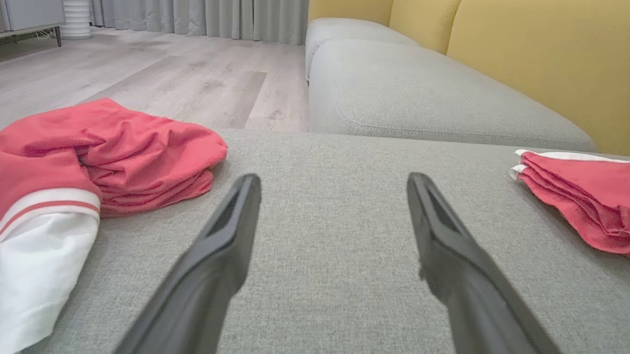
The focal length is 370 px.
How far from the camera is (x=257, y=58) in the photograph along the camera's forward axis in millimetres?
2862

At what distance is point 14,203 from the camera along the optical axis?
0.244m

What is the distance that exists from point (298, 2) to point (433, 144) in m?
3.459

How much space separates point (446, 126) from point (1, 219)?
65.7 centimetres

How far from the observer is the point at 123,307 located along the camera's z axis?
0.741ft

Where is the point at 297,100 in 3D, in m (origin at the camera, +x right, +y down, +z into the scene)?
(-0.091, -0.406, 1.932)

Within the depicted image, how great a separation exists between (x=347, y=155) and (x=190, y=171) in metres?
0.181

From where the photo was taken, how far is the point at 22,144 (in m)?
0.271

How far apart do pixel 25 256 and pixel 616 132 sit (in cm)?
95.9

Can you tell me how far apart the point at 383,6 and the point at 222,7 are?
1669mm

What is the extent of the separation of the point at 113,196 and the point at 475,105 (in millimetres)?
700

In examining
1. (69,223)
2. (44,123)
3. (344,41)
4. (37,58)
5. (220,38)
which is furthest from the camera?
(220,38)

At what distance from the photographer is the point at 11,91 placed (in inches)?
66.91

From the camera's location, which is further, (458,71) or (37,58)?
(37,58)

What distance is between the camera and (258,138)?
462 millimetres

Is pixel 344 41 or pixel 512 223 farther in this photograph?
pixel 344 41

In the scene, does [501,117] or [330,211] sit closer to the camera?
[330,211]

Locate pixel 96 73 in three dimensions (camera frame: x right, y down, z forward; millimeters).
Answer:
(-1228, -586, 2083)

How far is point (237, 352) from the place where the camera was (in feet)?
0.679

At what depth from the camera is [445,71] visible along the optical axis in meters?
1.102

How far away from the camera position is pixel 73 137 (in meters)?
0.286

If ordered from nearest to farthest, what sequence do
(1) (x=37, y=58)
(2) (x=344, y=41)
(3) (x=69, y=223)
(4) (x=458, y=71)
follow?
1. (3) (x=69, y=223)
2. (4) (x=458, y=71)
3. (2) (x=344, y=41)
4. (1) (x=37, y=58)

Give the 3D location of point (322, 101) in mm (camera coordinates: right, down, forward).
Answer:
(19, -192, 920)
